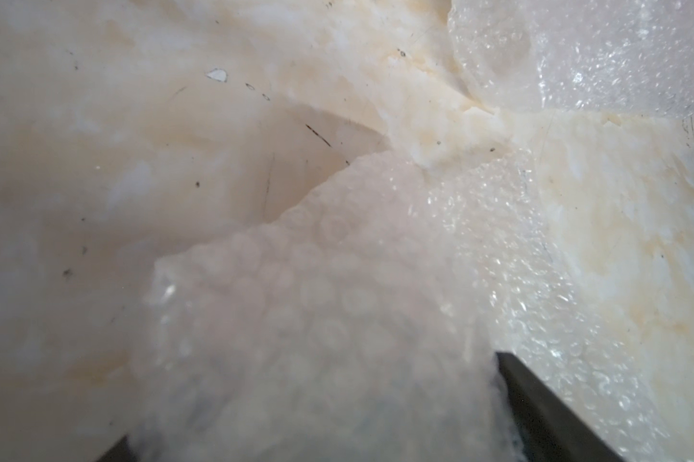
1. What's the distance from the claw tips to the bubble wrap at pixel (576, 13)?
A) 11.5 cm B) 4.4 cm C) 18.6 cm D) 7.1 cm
C
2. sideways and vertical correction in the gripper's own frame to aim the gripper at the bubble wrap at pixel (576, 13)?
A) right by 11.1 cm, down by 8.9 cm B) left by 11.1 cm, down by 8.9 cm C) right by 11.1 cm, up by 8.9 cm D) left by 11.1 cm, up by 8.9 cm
C
